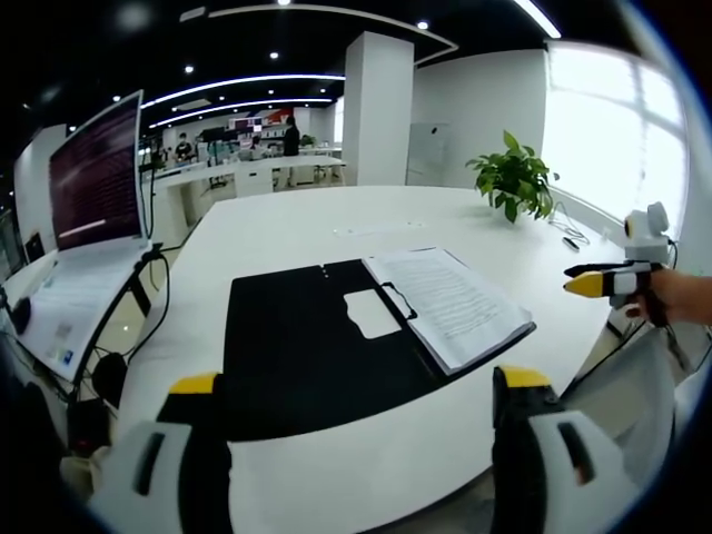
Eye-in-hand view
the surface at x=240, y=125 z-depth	374cm
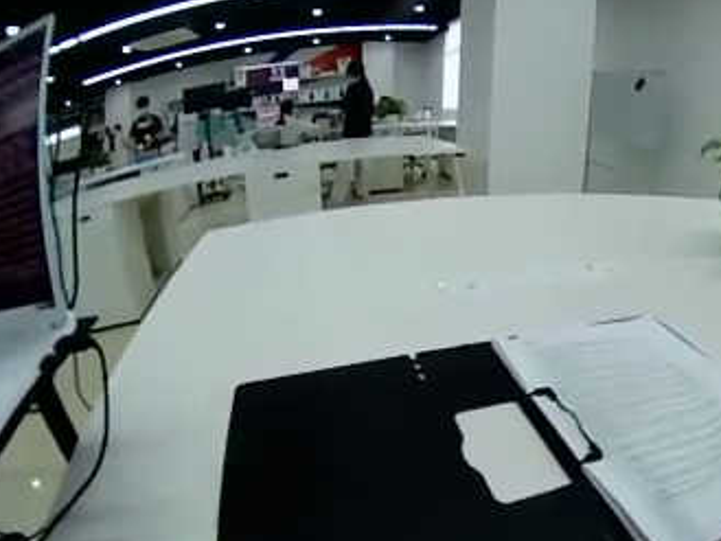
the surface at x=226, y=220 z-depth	449cm
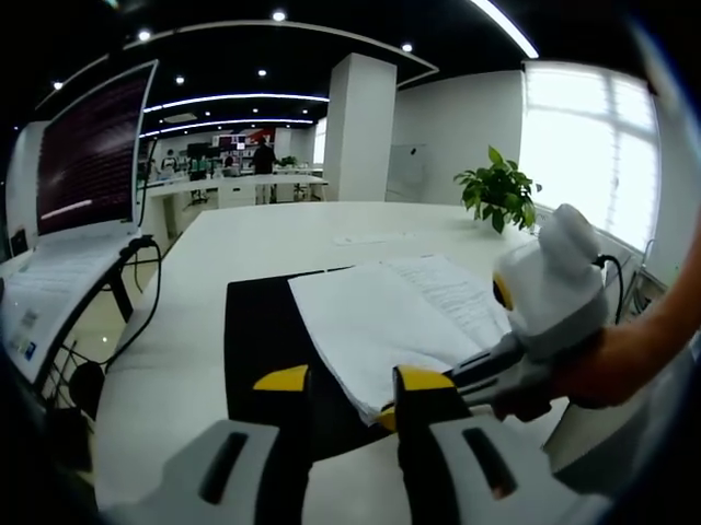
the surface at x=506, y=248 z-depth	69cm
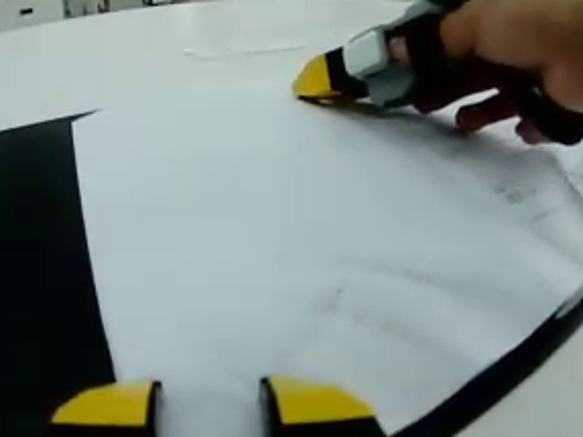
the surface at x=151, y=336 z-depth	14cm
